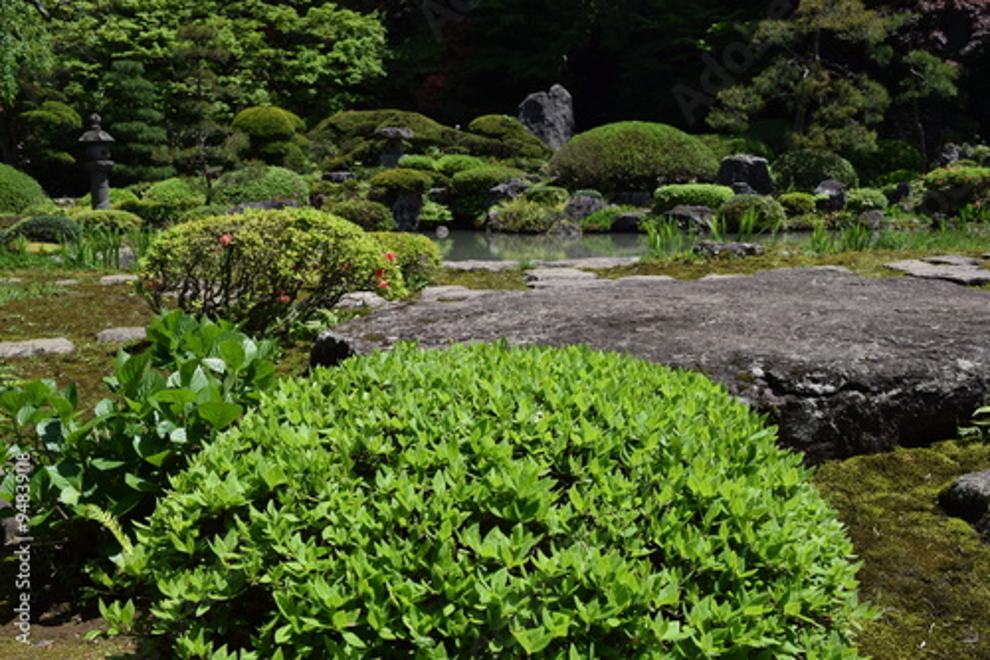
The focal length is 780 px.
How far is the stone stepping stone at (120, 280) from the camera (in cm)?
740.6
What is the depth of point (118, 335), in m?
5.291
